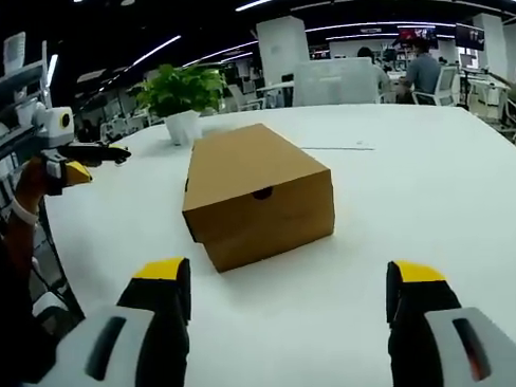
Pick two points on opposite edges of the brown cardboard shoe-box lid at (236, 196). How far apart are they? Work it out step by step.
Physical size ≈ 15.7 cm
Edge pixels: (184, 214), (326, 167)
Size in pixels = sqrt((326 - 184)^2 + (214 - 167)^2) = 150 px
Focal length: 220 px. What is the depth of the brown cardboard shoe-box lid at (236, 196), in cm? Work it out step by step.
Depth = focal length * physical size / size in pixels = 220 * 15.7 / 150 = 23.0 cm
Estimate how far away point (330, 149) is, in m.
0.540
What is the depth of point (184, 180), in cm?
51.4
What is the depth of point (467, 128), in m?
0.525
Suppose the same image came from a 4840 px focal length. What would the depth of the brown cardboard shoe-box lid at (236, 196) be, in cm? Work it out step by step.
Depth = focal length * physical size / size in pixels = 4840 * 15.7 / 150 = 506.6 cm
